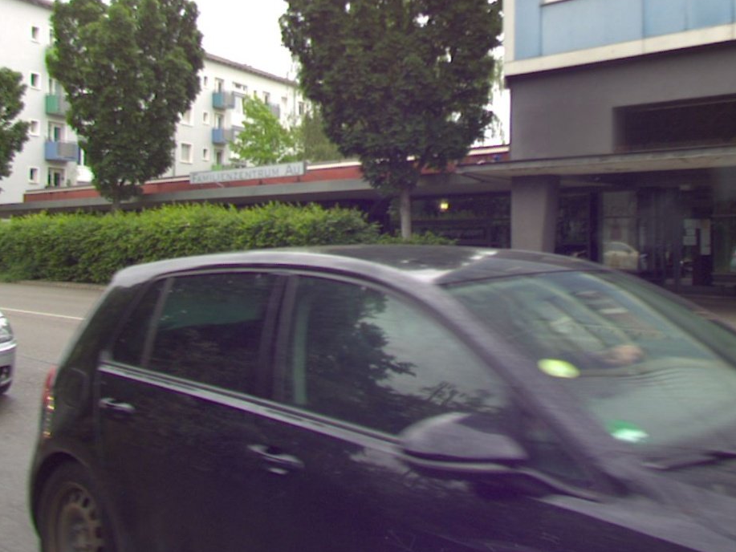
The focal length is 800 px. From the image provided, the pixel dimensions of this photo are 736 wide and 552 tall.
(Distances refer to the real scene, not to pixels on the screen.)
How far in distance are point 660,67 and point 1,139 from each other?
107 feet

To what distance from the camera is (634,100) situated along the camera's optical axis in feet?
46.4

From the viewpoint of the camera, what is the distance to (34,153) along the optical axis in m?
48.1

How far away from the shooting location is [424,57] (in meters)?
17.3

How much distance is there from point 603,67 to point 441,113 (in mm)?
5323

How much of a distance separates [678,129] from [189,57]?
18.5 metres

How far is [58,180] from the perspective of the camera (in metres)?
50.5

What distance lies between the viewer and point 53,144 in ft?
162

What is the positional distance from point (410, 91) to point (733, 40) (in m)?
6.79

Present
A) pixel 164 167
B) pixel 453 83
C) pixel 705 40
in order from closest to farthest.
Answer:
pixel 705 40 < pixel 453 83 < pixel 164 167

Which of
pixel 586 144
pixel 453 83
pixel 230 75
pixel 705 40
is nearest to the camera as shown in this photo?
pixel 705 40

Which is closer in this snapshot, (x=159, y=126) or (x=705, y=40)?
(x=705, y=40)

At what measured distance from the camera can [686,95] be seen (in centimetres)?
1351

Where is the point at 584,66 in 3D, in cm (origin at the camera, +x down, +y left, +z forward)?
(-383, -408, 1471)

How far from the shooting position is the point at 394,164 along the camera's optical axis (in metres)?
18.4

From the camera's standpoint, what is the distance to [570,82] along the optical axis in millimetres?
15056

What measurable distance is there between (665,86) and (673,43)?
748 mm

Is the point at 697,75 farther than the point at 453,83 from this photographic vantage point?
No

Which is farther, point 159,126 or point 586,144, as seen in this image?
point 159,126

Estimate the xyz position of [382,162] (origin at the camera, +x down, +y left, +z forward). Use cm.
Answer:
(-261, -35, 1873)

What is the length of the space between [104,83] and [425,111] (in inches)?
504

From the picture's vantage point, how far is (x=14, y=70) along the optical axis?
4662 cm

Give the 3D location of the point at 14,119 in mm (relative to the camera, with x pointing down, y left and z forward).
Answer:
(-7188, 16679, 38052)
